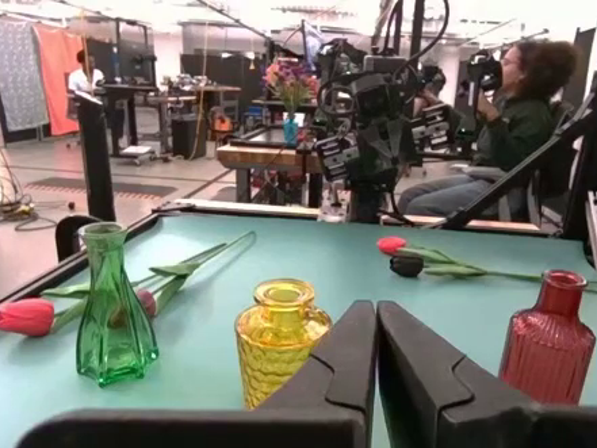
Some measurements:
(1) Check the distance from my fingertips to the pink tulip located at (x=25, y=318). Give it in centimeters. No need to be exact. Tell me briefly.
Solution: The pink tulip located at (x=25, y=318) sits 43 cm from the gripper's fingertips.
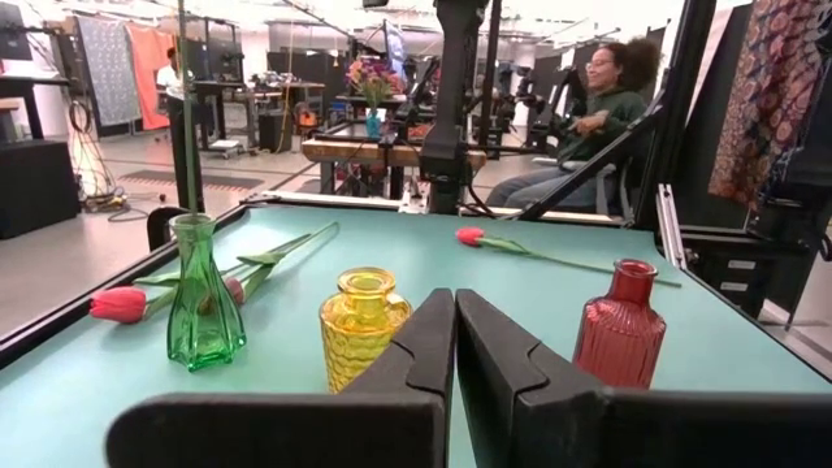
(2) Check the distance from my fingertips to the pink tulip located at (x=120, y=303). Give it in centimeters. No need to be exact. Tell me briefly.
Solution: The pink tulip located at (x=120, y=303) sits 43 cm from the gripper's fingertips.
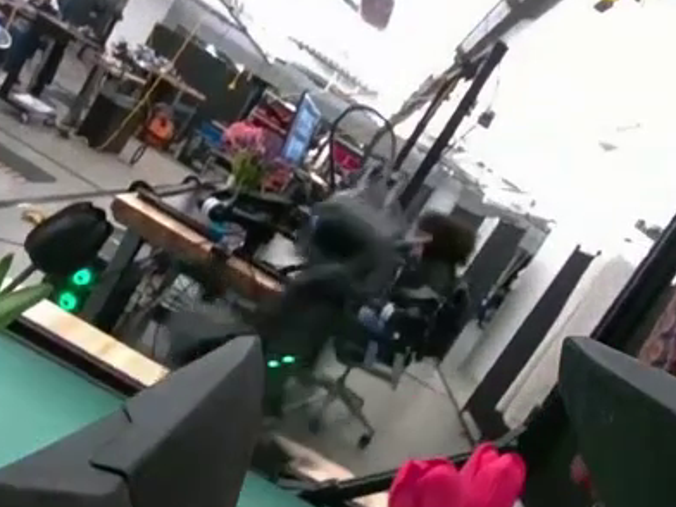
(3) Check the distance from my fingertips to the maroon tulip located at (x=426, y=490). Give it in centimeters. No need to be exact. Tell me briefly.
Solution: The maroon tulip located at (x=426, y=490) sits 17 cm from the gripper's fingertips.
